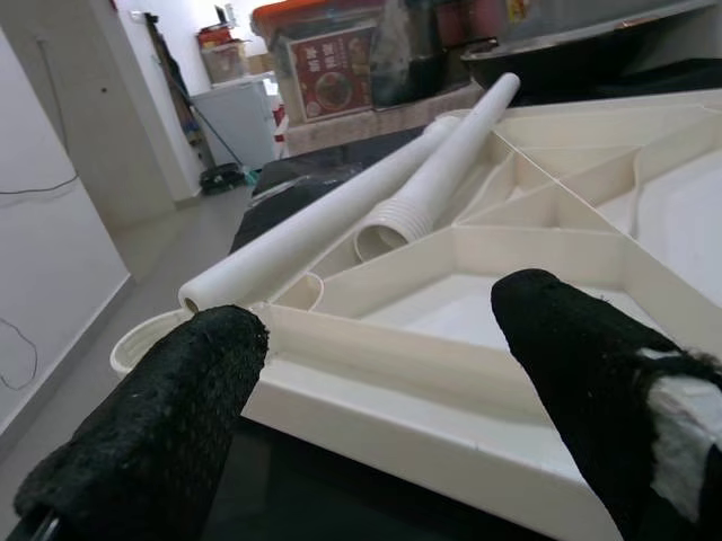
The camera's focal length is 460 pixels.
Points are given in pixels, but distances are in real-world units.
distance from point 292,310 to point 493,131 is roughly 0.309 m
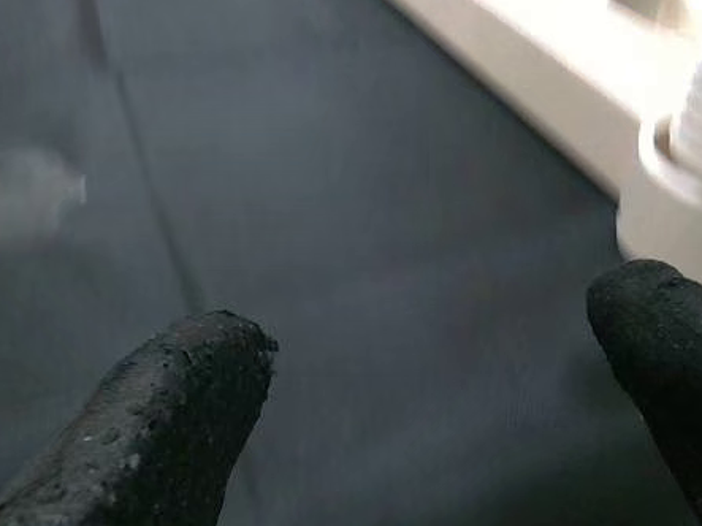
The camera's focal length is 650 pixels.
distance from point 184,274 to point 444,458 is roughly 0.096 m
